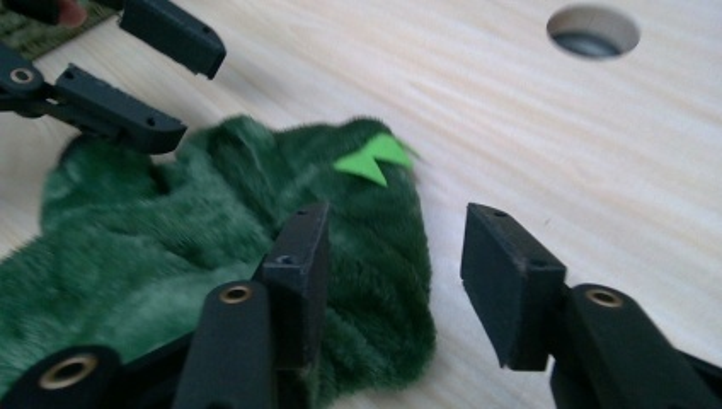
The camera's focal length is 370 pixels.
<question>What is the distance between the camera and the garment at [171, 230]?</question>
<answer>That's 14.0 centimetres.</answer>
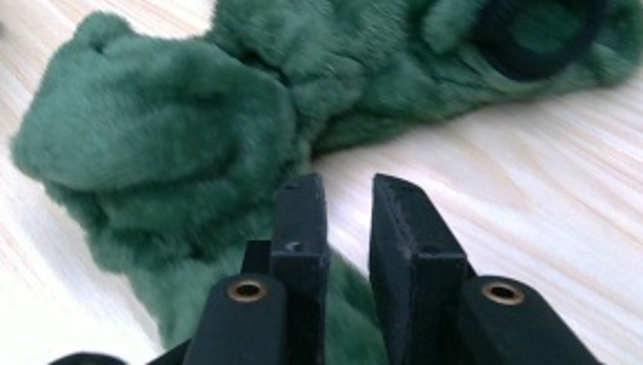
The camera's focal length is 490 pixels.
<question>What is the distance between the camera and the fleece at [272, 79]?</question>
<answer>That's 15.2 centimetres.</answer>
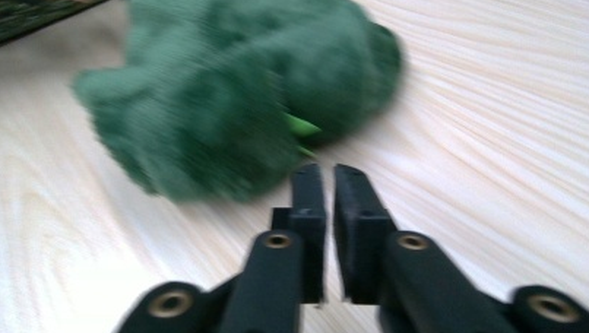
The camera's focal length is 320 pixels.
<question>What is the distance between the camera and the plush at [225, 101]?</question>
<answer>That's 12.6 centimetres.</answer>
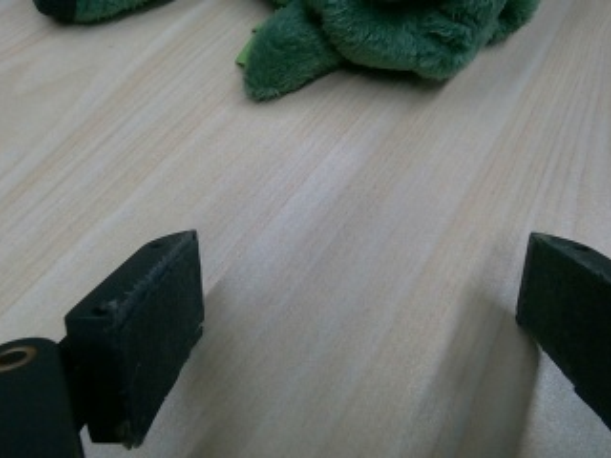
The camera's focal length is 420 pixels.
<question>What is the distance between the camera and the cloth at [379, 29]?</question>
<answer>That's 12.3 centimetres.</answer>
